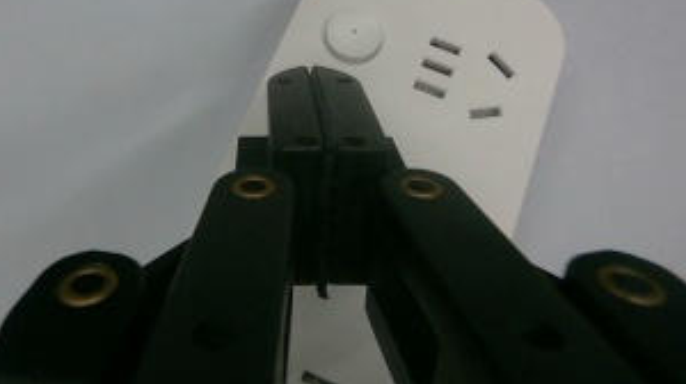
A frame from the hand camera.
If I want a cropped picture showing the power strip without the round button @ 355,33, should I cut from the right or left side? left
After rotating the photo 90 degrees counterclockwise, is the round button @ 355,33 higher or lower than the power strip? lower
